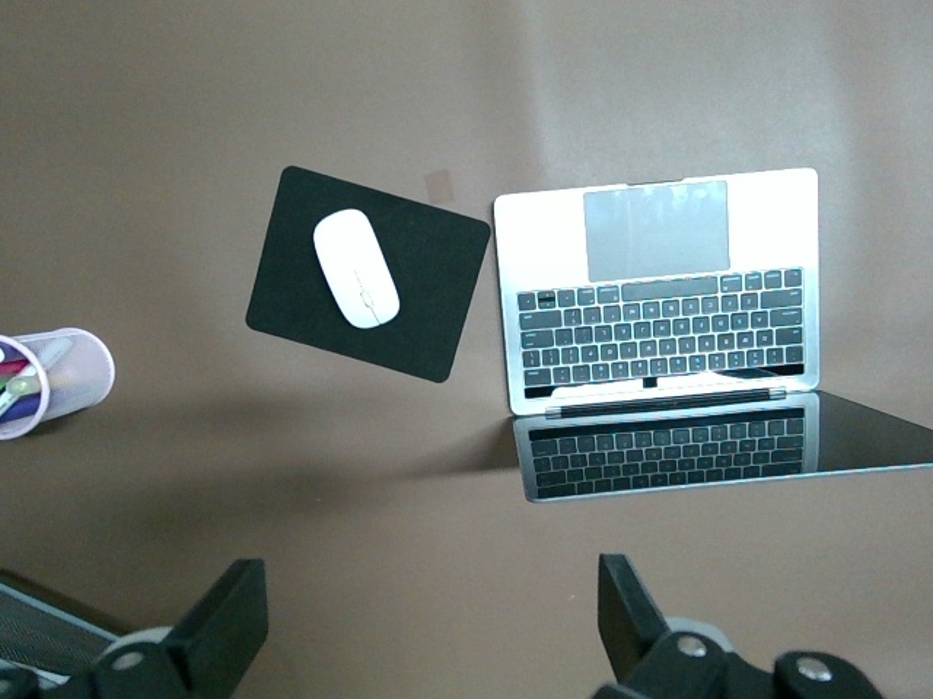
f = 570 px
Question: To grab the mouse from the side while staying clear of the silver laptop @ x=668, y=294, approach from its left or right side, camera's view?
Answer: Left

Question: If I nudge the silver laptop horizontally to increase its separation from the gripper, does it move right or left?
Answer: Right

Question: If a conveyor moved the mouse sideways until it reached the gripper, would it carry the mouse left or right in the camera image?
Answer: Right

